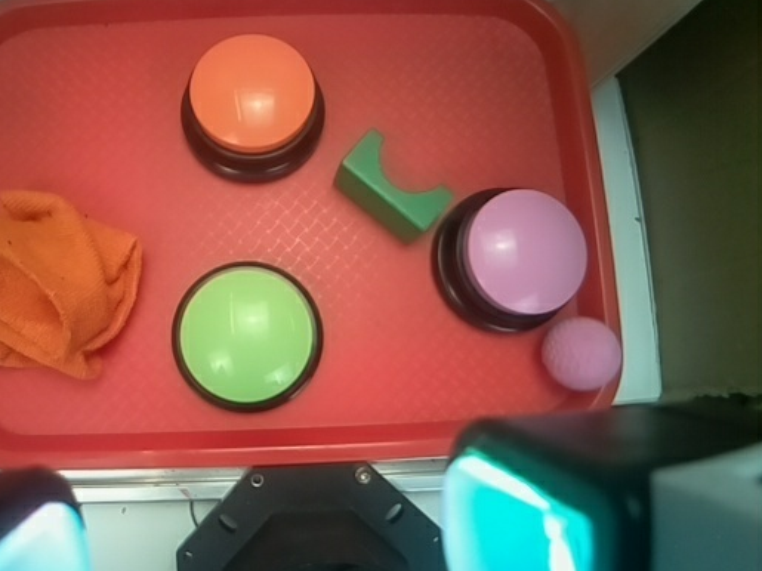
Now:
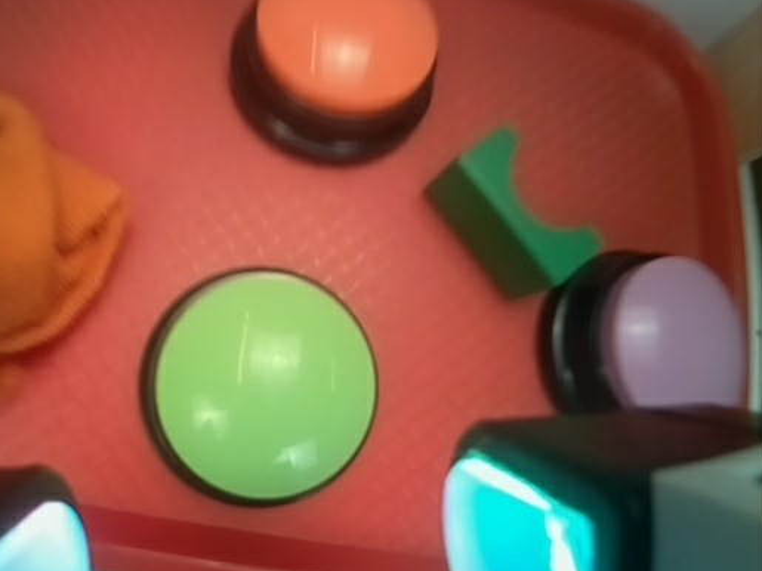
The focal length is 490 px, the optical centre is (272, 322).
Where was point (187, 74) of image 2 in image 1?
[157, 142]
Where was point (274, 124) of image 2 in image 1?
[222, 167]
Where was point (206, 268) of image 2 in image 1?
[199, 270]
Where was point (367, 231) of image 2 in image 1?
[299, 221]
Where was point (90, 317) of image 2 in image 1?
[134, 318]
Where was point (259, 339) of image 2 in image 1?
[236, 310]
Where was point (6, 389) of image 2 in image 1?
[96, 372]
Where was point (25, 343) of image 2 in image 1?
[102, 342]
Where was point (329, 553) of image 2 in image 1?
[313, 432]
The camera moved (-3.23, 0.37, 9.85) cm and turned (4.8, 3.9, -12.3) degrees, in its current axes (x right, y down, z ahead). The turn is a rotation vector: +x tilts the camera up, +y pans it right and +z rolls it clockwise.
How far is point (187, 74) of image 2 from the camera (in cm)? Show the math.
In image 1: (157, 142)
Lens distortion: small
Without the rotation = (157, 142) rotated by (-4.8, -3.9, 12.3) degrees = (162, 161)
Shift in y = 161 - 74 = 87 px
Pixels from centre = 161 - 322 = -161 px
Depth = (focal length · move down - pixels from centre · move ahead) / shift = (490 · 0.37 - (-161) · 9.85) / 87 = (181.3 - (-1585.85)) / 87 = 1767.15 / 87 = 20.3 cm
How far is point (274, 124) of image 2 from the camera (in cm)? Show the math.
In image 1: (222, 167)
Lens distortion: small
Without the rotation = (222, 167) rotated by (-4.8, -3.9, 12.3) degrees = (219, 199)
Shift in y = 199 - 124 = 75 px
Pixels from centre = 199 - 322 = -123 px
Depth = (focal length · move down - pixels from centre · move ahead) / shift = (490 · 0.37 - (-123) · 9.85) / 75 = (181.3 - (-1211.55)) / 75 = 1392.85 / 75 = 18.6 cm
